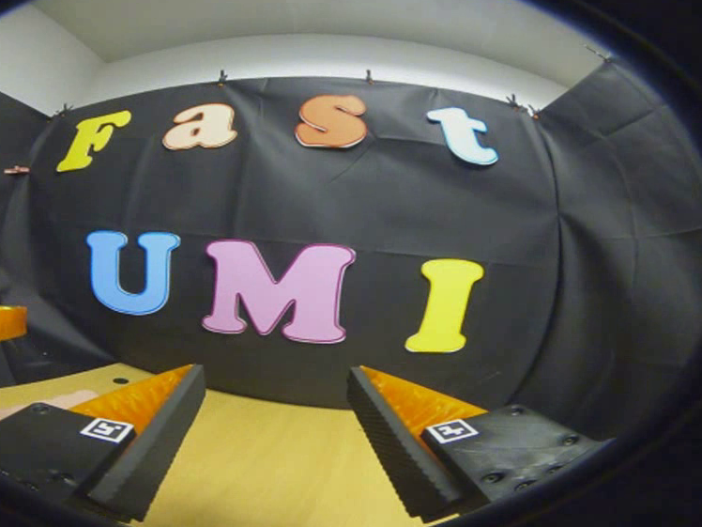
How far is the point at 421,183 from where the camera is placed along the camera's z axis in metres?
0.704

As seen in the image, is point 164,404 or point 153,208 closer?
point 164,404

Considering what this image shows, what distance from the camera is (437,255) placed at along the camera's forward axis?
709 millimetres

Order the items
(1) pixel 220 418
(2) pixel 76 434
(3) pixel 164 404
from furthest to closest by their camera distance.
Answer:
(1) pixel 220 418 → (3) pixel 164 404 → (2) pixel 76 434

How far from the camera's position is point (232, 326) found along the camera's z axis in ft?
2.159

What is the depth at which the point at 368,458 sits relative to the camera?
0.532 m

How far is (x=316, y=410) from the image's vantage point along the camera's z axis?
75.5 cm

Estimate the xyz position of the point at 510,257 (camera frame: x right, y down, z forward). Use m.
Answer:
(0.490, -0.024, 0.731)

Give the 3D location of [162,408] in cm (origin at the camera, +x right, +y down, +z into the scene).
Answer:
(-6.7, 6.4, 7.7)

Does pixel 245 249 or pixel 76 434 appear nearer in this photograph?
pixel 76 434

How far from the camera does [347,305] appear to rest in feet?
2.251

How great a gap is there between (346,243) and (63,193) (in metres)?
0.924

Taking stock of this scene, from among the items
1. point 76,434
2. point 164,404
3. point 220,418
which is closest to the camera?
point 76,434

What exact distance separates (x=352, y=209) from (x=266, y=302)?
1.088ft

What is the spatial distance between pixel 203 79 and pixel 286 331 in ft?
3.589

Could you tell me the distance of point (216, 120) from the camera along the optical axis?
25.46 inches

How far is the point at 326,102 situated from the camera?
693mm

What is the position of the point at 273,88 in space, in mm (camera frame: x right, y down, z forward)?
(-181, -601, 670)

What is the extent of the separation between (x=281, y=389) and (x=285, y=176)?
635mm

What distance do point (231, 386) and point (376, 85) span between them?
1.108 metres

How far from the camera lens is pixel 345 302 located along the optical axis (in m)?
0.685

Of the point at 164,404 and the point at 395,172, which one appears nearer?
the point at 164,404

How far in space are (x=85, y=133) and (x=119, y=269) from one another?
60.6cm
